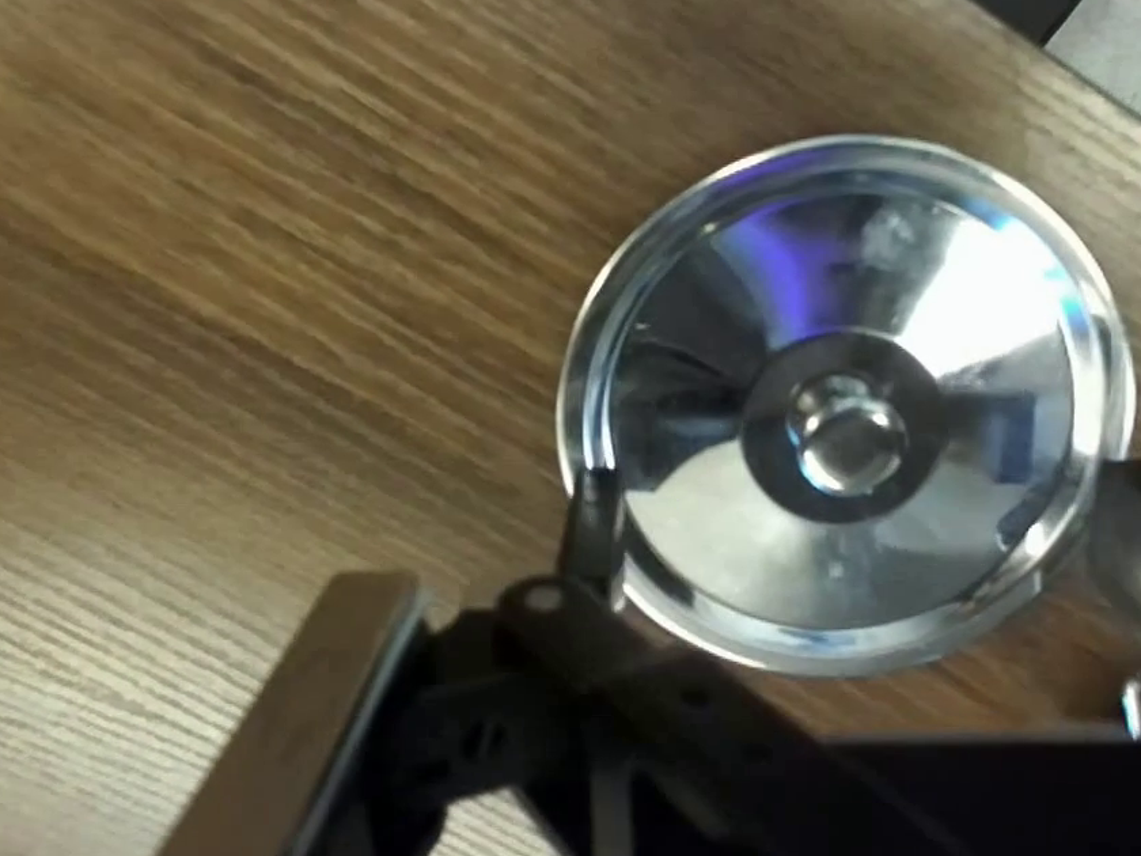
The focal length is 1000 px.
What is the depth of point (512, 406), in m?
0.172
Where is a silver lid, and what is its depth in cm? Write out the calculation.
Location: (841, 564)
Endpoints: (779, 147), (908, 664)
Apparent span = sqrt((908 - 779)**2 + (664 - 147)**2) = 533 px
True span ~ 9.4 cm
Depth = focal length * true span / apparent span = 1000 * 9.4 / 533 = 17.6 cm
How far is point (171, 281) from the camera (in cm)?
16.6
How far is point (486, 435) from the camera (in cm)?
17.4
